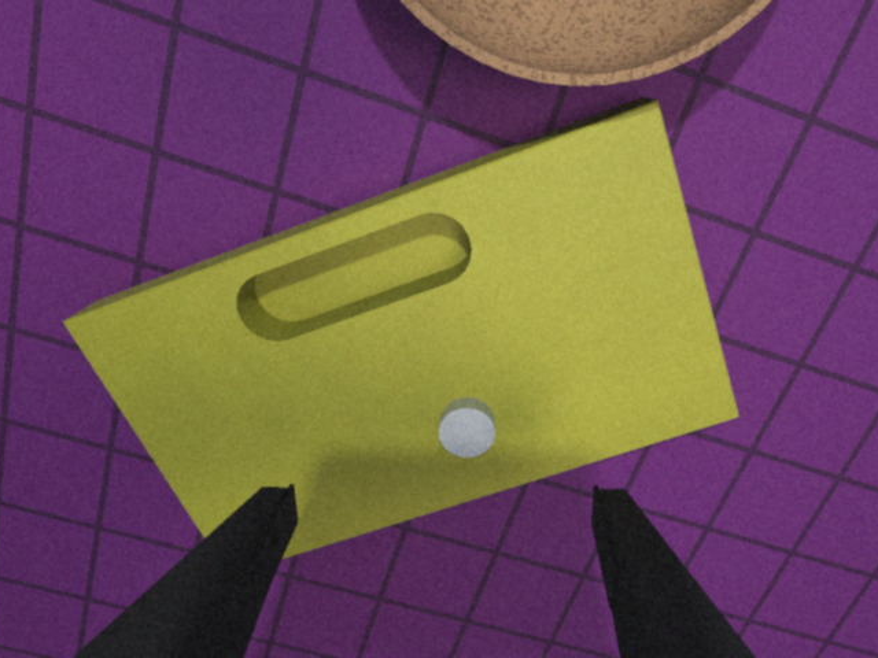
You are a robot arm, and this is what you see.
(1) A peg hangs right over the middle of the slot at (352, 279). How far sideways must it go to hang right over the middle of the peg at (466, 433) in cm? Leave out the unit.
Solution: 5
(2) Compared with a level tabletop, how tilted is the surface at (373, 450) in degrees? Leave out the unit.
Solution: 0
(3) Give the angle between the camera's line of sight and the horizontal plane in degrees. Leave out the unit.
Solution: 68
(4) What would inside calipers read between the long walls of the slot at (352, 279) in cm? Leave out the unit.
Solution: 2
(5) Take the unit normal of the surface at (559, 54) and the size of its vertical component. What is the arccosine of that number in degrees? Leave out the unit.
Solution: 56
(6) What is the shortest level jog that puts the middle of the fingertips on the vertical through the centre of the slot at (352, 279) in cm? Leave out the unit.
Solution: 4
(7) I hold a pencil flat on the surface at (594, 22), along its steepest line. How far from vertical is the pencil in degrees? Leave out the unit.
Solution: 51
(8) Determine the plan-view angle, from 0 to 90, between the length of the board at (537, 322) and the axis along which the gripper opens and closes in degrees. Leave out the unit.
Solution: 20
